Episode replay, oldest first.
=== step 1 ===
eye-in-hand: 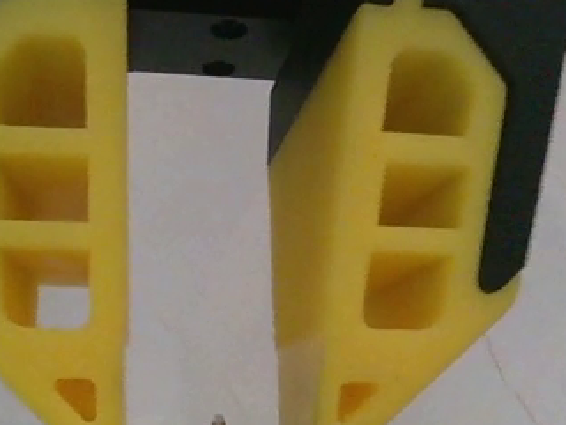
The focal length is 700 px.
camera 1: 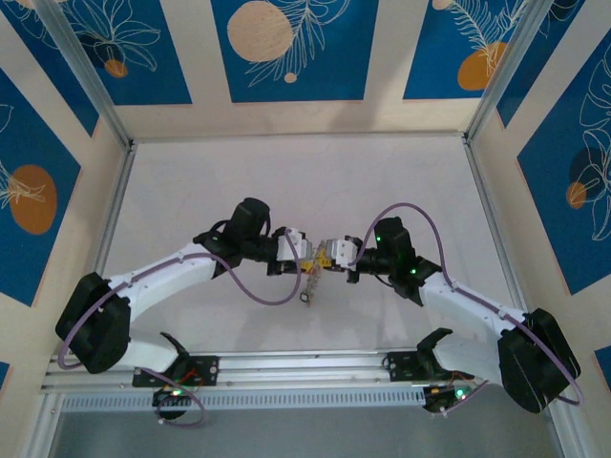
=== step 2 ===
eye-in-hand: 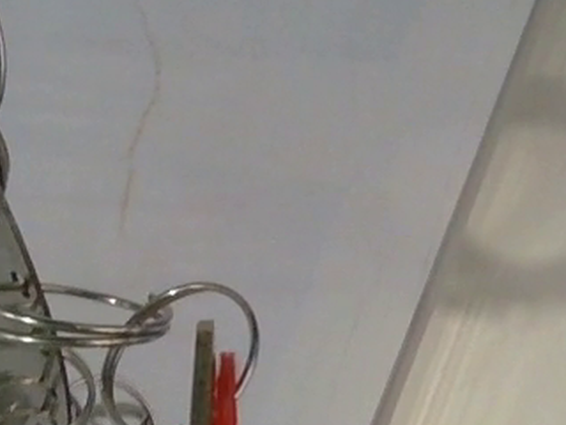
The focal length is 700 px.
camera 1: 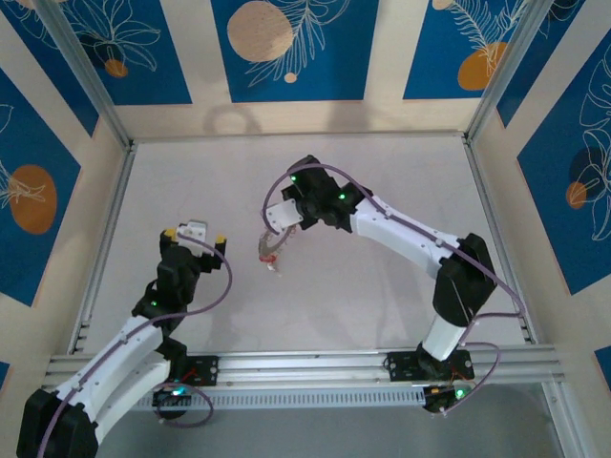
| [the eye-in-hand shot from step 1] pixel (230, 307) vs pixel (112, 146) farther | Pixel (230, 307). |
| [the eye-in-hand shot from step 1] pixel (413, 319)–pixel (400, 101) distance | 2.9 centimetres. |
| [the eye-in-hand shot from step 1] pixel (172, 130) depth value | 42.3 centimetres. |
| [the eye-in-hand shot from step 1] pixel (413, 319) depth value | 9.5 centimetres. |
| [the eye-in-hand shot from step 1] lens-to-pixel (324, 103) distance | 9.8 centimetres. |
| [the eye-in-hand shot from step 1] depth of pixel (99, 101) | 8.0 centimetres. |
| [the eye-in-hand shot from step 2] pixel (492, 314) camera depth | 52.5 centimetres. |
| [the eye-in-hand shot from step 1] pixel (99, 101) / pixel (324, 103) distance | 3.2 centimetres. |
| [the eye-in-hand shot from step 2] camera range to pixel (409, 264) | 49.9 centimetres. |
